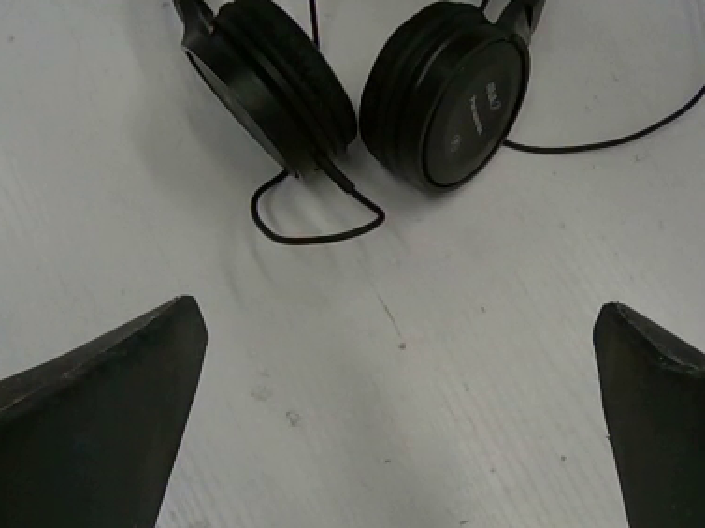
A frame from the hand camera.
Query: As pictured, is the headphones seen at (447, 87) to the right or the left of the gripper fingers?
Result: right
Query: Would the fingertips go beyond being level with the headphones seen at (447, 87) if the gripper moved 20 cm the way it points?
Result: Yes.
